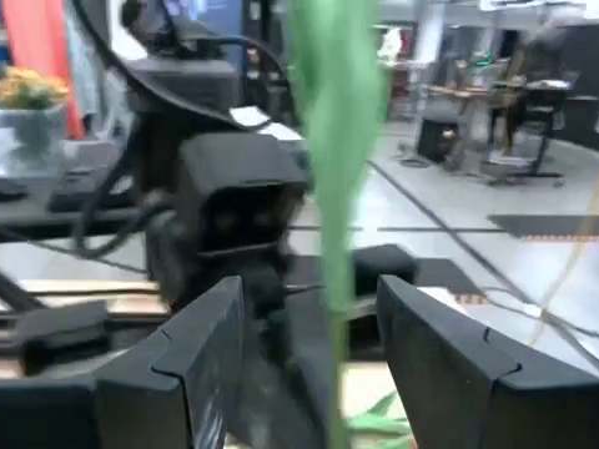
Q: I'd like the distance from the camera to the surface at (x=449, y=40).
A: ~5084 millimeters
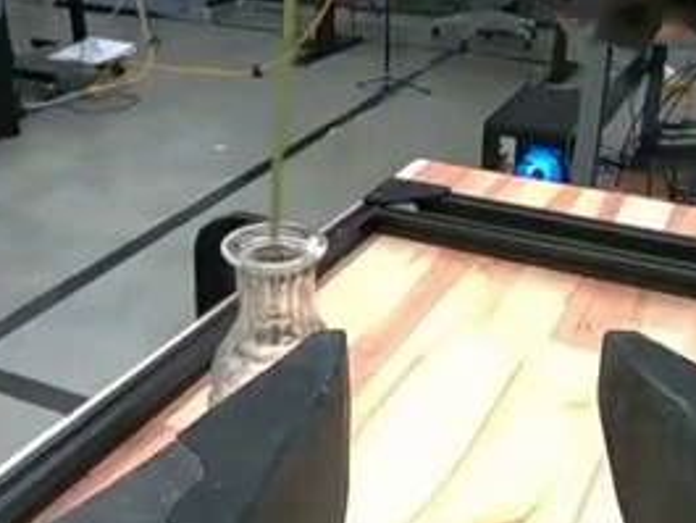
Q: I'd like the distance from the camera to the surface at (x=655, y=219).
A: ~757 millimeters
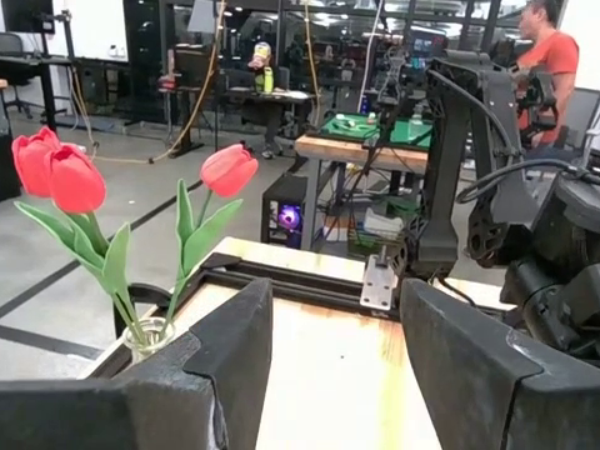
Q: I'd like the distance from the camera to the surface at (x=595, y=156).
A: ~3982 millimeters
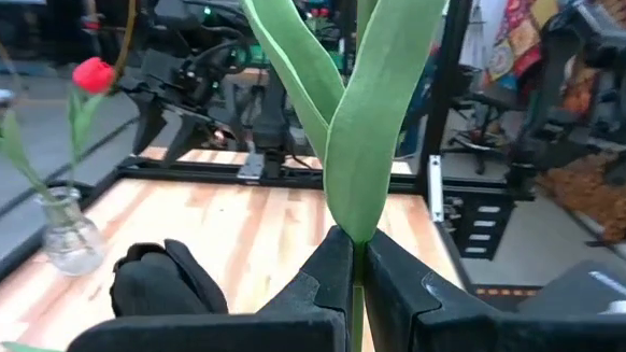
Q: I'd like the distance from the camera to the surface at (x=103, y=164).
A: ~2785 millimeters
